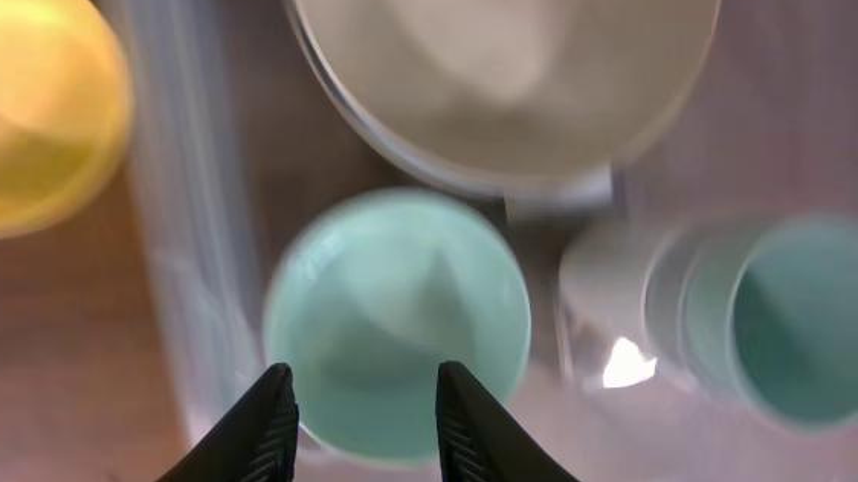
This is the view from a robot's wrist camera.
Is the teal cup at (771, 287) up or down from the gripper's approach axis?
down
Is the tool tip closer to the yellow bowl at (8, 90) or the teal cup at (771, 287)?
the teal cup
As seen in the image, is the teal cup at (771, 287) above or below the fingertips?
above
